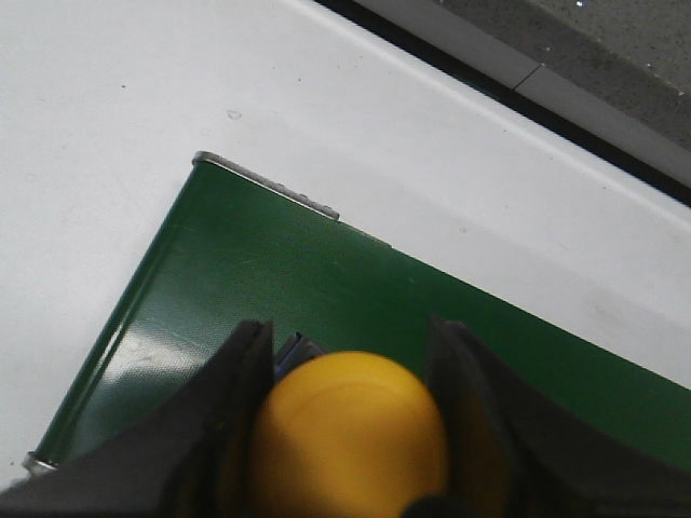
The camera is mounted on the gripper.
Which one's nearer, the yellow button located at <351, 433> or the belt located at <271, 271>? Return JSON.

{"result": "yellow button"}

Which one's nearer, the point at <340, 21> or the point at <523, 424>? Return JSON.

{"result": "point at <523, 424>"}

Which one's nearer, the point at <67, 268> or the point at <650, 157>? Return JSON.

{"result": "point at <67, 268>"}

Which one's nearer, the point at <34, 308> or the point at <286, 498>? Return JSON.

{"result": "point at <286, 498>"}

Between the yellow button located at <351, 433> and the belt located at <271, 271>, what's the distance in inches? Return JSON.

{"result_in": 6.8}

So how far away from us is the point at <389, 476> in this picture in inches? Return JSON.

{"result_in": 3.7}

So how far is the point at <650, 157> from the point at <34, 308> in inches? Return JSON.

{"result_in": 17.8}

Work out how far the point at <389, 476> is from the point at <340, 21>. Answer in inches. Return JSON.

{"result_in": 14.6}

